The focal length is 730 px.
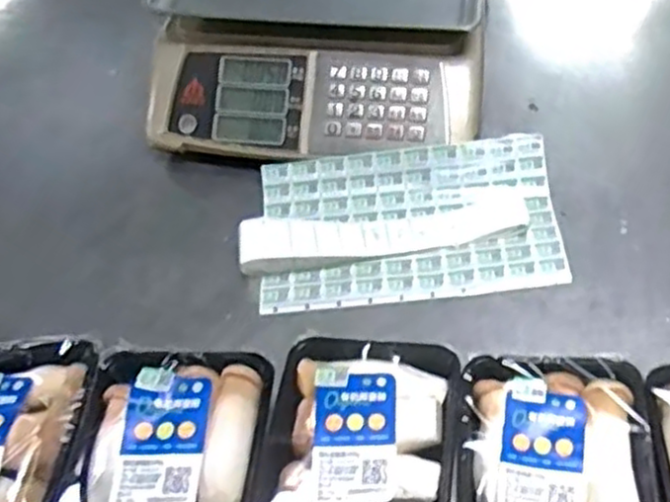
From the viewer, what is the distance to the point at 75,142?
0.865 metres

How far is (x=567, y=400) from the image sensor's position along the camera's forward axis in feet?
1.746

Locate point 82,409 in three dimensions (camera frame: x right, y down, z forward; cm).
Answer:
(-18.4, 11.8, 58.0)

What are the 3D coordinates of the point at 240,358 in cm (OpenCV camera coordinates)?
(-7.2, 8.4, 59.3)

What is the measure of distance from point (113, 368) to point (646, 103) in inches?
23.48

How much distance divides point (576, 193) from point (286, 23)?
0.358m

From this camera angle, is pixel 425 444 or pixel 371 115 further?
pixel 371 115

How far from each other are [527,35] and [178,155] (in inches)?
16.80

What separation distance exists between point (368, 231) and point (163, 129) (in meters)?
0.242

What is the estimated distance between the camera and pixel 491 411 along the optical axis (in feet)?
1.773

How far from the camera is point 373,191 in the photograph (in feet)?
2.409

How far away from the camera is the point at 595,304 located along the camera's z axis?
62.6cm

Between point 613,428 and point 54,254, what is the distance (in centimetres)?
53.5

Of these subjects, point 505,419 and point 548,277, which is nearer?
point 505,419

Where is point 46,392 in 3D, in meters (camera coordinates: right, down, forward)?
(-0.215, 0.108, 0.598)

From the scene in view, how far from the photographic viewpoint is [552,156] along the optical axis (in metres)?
0.731

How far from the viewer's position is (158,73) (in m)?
0.801

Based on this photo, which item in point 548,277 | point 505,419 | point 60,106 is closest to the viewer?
point 505,419

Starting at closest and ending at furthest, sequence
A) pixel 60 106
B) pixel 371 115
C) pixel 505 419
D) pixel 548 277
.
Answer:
pixel 505 419, pixel 548 277, pixel 371 115, pixel 60 106

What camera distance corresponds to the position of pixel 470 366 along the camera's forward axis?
0.562 m

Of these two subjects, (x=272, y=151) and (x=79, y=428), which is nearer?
(x=79, y=428)

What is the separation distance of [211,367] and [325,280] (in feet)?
0.466

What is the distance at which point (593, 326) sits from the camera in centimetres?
61.3
